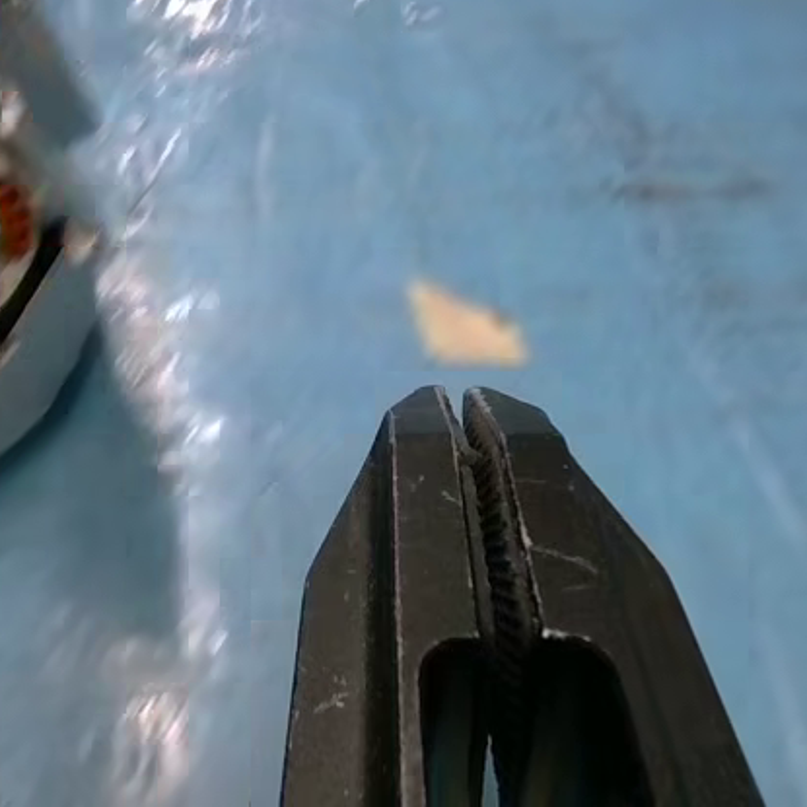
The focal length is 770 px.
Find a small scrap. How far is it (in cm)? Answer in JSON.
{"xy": [465, 327], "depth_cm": 18.4}
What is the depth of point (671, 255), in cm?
20.6
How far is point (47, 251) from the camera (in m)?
0.144
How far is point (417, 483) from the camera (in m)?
0.075
